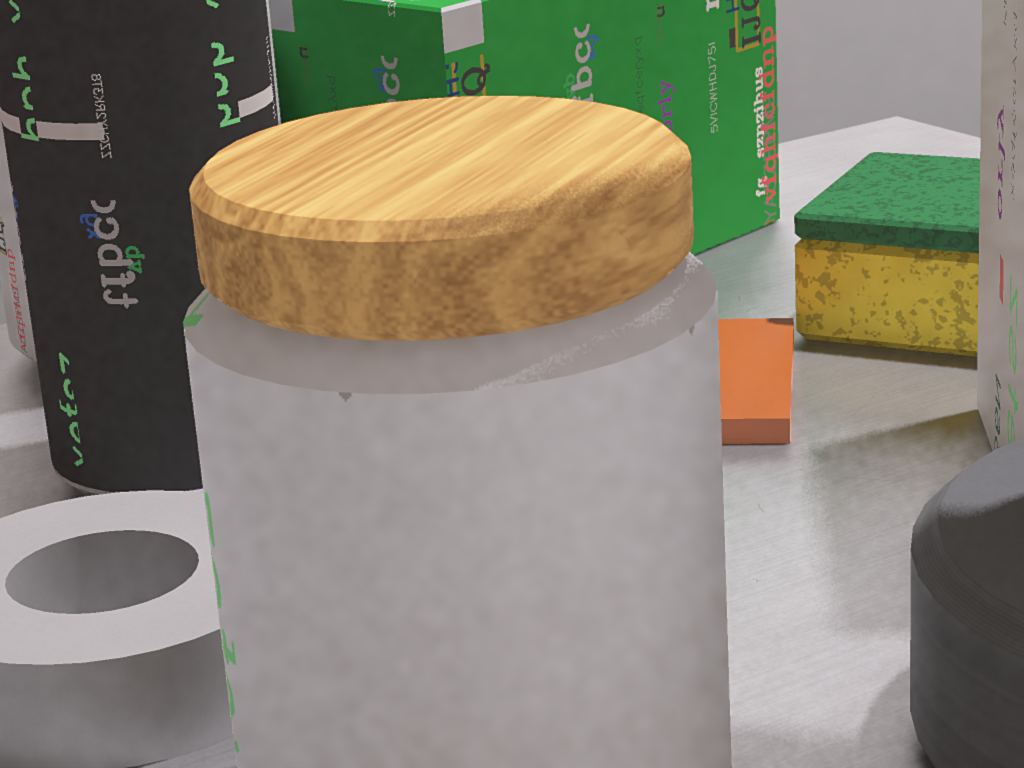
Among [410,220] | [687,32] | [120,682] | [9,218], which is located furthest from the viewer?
[687,32]

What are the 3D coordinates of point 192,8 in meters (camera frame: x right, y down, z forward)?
(-0.058, -0.069, 0.405)

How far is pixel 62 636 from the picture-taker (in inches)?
13.65

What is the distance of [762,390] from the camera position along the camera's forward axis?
0.464m

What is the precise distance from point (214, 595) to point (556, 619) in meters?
0.098

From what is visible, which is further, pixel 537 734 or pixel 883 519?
pixel 883 519

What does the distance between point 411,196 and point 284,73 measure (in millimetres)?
268

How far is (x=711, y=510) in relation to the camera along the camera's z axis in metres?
0.292

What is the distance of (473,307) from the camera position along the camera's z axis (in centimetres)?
26.2

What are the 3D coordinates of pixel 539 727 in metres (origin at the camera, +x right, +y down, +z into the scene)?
(0.003, 0.043, 0.280)

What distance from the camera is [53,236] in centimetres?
42.1

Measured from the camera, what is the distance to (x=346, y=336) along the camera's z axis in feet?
0.875

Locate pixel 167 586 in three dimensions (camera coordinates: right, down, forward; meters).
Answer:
(-0.060, 0.035, 0.385)

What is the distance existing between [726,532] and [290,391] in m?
0.162

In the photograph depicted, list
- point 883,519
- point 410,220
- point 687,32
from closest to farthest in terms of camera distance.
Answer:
point 410,220 < point 883,519 < point 687,32

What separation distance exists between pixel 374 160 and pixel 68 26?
0.447 ft

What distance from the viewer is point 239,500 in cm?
28.2

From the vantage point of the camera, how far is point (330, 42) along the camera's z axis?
0.515 meters

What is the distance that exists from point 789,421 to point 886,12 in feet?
7.490

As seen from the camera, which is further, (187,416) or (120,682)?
(187,416)

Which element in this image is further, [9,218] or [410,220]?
[9,218]

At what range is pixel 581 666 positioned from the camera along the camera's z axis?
0.279 meters

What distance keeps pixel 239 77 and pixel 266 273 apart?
0.157 meters
